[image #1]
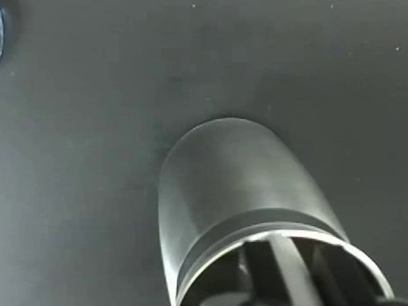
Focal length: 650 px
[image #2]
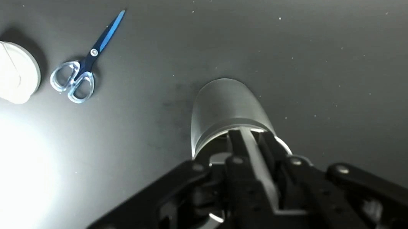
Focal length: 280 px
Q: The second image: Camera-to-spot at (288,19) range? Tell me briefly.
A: 15.6 inches or so.
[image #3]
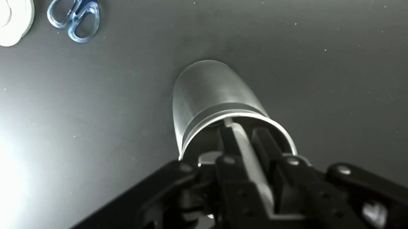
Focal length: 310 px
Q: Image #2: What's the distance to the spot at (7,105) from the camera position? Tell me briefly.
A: It's 17.7 inches away.
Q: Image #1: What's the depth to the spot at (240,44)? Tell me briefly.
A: About 17.2 inches.
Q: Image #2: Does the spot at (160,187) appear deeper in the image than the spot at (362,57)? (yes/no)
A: No.
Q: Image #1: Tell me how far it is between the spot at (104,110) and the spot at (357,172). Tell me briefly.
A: Approximately 7.1 inches.
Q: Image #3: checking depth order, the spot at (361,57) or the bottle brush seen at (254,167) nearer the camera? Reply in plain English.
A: The bottle brush seen at (254,167), by the look of it.
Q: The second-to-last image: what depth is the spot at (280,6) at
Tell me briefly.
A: The camera is 15.4 inches from the spot at (280,6).
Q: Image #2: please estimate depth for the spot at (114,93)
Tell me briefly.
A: Roughly 17.3 inches.
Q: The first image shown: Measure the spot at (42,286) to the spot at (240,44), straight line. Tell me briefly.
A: Just about 8.8 inches.
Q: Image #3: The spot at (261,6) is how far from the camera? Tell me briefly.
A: Looks like 16.0 inches.
